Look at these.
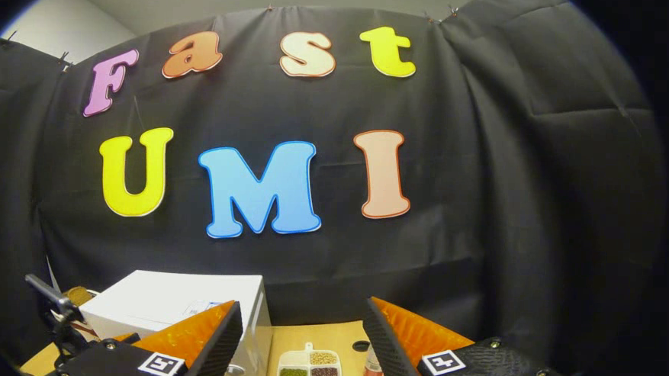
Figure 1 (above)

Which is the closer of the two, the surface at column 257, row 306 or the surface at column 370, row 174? surface at column 257, row 306
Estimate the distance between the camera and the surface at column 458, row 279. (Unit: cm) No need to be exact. 73
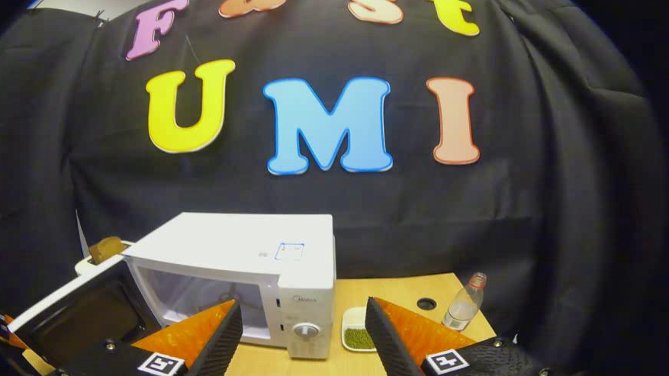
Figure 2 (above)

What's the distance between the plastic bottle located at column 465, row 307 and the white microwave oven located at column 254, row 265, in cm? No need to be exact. 38
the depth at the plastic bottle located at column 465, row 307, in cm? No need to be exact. 34
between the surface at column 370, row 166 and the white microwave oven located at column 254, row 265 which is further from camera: surface at column 370, row 166
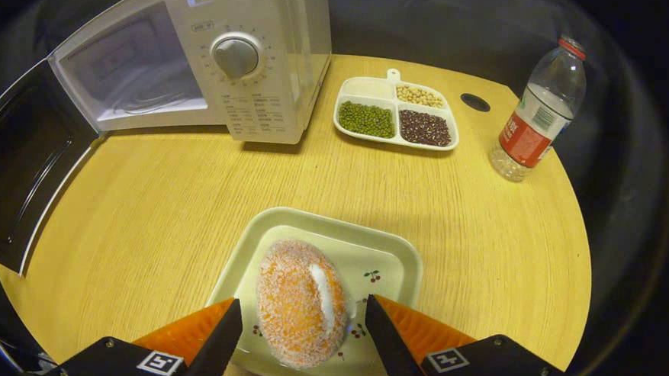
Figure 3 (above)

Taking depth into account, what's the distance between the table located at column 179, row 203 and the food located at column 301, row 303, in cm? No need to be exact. 18
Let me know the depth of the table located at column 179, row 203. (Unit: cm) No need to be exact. 22
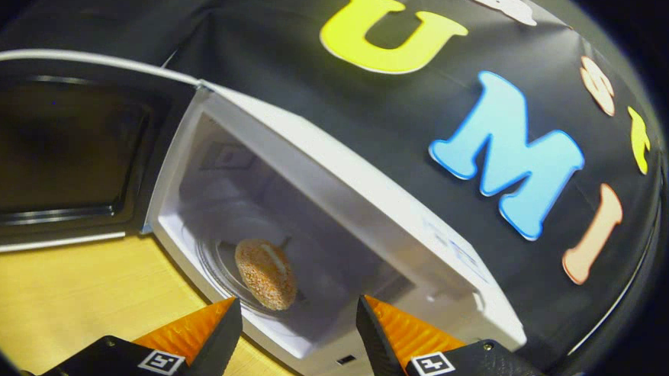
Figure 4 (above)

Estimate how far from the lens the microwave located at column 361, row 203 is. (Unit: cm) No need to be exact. 17
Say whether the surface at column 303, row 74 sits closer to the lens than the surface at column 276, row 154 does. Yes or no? no
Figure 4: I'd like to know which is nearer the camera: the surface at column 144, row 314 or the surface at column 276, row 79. surface at column 144, row 314
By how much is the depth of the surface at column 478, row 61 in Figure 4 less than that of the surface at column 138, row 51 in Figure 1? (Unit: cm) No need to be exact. 15
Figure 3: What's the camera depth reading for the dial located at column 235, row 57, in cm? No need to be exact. 15
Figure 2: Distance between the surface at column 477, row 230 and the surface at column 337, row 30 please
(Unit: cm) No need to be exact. 80
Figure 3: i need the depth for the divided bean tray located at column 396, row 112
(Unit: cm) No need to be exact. 28
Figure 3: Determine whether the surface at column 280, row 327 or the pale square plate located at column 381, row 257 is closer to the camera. surface at column 280, row 327
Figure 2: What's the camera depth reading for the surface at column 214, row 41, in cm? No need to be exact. 55
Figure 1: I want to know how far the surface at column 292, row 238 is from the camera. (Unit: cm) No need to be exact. 67
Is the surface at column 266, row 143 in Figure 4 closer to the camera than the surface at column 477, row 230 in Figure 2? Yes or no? yes
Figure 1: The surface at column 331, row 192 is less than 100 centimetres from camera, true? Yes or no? yes
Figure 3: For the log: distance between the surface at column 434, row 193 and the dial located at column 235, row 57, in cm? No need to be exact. 23
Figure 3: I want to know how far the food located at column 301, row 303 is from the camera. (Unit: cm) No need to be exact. 14
